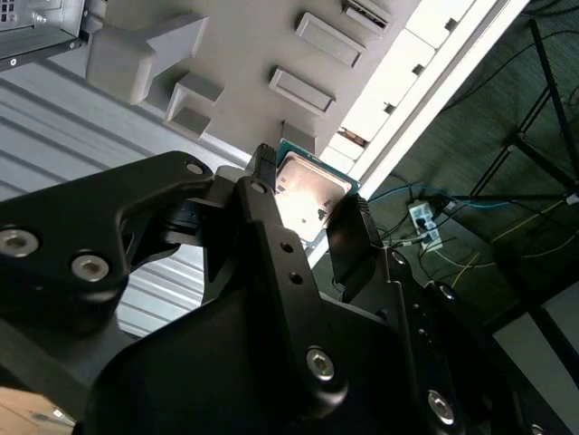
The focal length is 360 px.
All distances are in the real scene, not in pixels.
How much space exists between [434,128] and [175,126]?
1.087 metres

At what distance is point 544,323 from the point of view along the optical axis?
1127 mm

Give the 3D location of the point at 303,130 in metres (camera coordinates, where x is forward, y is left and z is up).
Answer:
(0.337, -0.014, 0.079)

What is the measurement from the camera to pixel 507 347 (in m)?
1.594

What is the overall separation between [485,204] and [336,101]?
1.077 m

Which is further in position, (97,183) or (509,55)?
(509,55)

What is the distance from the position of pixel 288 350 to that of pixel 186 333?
0.061 ft

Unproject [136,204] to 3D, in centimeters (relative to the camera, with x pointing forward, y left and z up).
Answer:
(8.2, 3.5, 0.3)

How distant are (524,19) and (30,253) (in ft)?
4.284

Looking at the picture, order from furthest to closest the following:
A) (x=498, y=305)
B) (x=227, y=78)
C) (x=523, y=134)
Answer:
(x=498, y=305)
(x=523, y=134)
(x=227, y=78)

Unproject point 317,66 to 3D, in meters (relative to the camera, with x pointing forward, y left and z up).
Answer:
(0.304, -0.024, 0.127)

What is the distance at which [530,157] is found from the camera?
1119mm

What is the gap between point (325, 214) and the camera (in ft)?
0.506

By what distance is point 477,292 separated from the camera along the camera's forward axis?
1.563 metres

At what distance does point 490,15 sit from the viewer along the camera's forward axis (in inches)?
11.10

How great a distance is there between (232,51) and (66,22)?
0.137 meters

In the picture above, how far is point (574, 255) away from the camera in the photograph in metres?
1.434

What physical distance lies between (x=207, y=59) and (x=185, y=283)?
28.2cm

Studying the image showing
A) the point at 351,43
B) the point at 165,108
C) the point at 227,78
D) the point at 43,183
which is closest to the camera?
the point at 351,43

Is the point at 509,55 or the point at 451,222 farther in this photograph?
the point at 451,222

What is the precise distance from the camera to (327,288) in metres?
1.628

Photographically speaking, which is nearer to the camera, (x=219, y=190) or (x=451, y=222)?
(x=219, y=190)

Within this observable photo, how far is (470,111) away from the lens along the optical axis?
115.4 centimetres
